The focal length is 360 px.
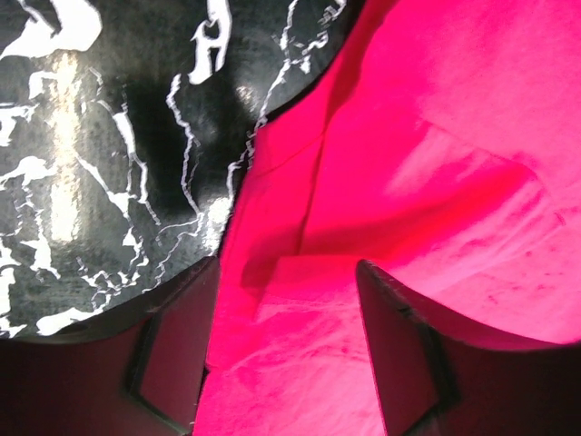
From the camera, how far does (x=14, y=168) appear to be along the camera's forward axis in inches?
5.39

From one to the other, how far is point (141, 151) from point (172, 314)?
85mm

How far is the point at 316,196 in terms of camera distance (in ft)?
0.578

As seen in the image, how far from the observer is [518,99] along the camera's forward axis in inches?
7.50

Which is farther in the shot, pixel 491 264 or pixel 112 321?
pixel 491 264

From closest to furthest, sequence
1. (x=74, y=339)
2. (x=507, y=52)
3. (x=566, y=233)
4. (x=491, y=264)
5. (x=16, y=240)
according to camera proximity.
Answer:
(x=74, y=339) → (x=16, y=240) → (x=507, y=52) → (x=491, y=264) → (x=566, y=233)

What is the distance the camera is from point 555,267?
0.929 ft

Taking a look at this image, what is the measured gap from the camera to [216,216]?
17.4 cm

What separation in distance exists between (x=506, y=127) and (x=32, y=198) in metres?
0.237

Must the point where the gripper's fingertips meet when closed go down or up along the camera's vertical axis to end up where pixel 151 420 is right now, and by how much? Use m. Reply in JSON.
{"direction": "down", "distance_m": 0.026}

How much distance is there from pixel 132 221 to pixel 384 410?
129 mm

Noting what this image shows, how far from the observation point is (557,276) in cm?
29.1

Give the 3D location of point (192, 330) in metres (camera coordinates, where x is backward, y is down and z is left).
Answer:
(-0.110, 0.034, 0.031)

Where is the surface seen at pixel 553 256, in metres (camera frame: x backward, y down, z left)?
(-0.275, 0.028, -0.206)

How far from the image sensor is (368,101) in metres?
0.161

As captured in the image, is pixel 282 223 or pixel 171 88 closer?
pixel 171 88

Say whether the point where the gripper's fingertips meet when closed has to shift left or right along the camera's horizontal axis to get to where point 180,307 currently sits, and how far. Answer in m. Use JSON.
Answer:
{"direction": "left", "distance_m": 0.029}

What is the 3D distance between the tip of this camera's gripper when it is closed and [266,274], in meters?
0.036

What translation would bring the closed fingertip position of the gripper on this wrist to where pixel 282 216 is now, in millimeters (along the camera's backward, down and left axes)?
(-28, -22, 3)

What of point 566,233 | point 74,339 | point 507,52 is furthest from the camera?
point 566,233

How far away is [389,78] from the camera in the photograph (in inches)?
6.26

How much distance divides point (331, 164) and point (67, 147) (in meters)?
0.113

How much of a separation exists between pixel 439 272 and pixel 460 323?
13.4 centimetres

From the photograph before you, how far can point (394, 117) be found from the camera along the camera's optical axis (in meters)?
0.170

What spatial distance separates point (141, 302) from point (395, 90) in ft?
0.454

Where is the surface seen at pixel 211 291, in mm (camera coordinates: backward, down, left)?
(-137, 27, 31)

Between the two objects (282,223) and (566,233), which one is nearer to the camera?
(282,223)
